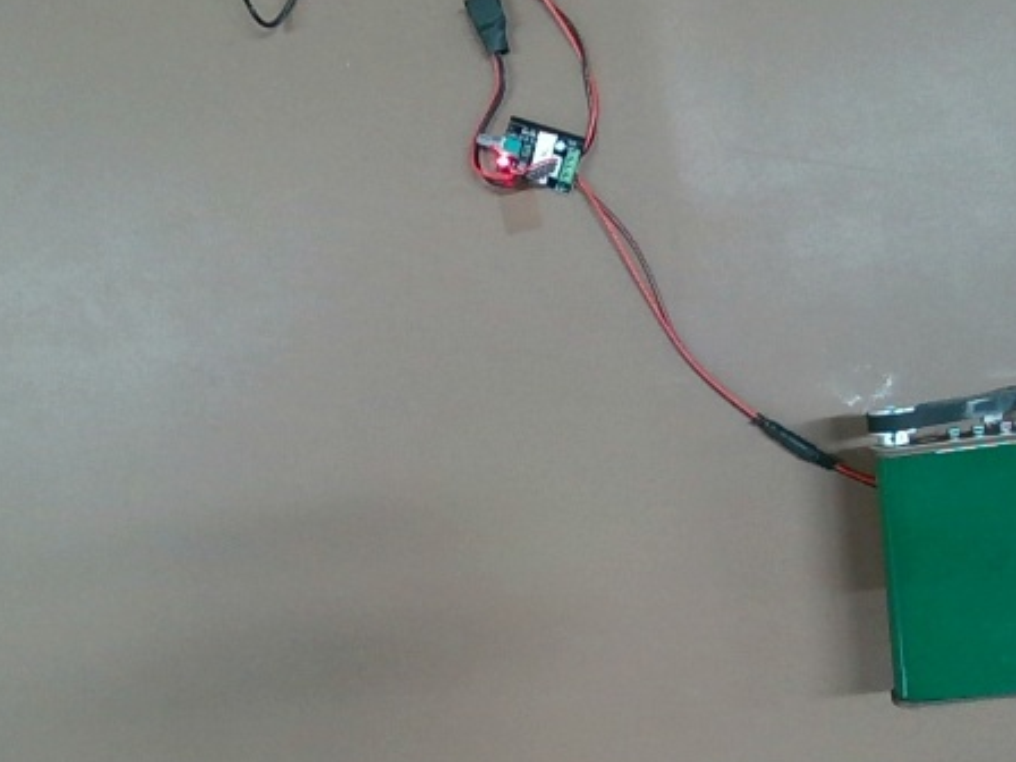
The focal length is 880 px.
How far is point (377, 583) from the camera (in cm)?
60.5
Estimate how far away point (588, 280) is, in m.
0.563
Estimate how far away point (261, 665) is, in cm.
62.0
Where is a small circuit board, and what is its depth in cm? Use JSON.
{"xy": [543, 155], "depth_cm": 54.2}
